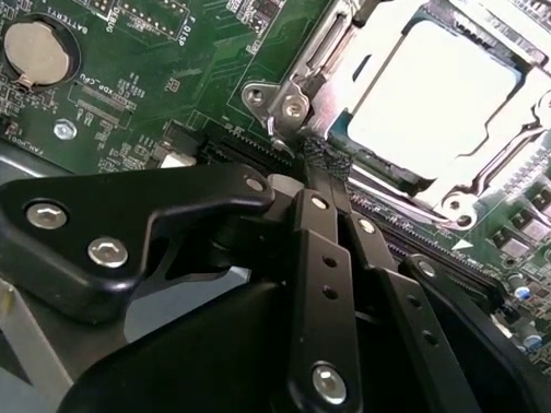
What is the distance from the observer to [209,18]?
133mm

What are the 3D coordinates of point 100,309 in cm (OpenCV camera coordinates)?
(-2.8, 1.6, 7.0)

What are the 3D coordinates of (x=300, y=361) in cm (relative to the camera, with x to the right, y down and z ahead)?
(0.4, 2.3, 6.4)

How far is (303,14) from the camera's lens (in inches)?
5.16

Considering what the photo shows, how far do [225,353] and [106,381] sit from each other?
0.062 ft

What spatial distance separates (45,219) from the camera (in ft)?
0.239

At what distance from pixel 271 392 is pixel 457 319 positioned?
57 millimetres

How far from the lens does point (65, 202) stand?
0.078 meters

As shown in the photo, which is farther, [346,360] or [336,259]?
[336,259]

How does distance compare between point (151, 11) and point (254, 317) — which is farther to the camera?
point (151, 11)

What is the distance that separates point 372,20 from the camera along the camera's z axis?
0.406ft

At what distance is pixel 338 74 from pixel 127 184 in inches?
2.98

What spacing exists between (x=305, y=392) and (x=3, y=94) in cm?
14.7

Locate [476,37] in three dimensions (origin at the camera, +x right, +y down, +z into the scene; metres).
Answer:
(0.061, -0.052, 0.130)

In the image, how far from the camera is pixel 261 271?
110mm

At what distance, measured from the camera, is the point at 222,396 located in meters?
0.063

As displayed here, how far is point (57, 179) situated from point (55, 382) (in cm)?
3.7

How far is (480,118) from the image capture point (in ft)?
0.454

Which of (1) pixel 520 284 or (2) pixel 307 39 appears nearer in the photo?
(2) pixel 307 39

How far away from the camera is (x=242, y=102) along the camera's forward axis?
0.147 metres

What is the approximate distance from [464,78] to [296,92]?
5.1 cm

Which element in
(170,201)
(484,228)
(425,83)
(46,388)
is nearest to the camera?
(46,388)

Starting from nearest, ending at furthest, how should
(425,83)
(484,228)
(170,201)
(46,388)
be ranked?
(46,388), (170,201), (425,83), (484,228)
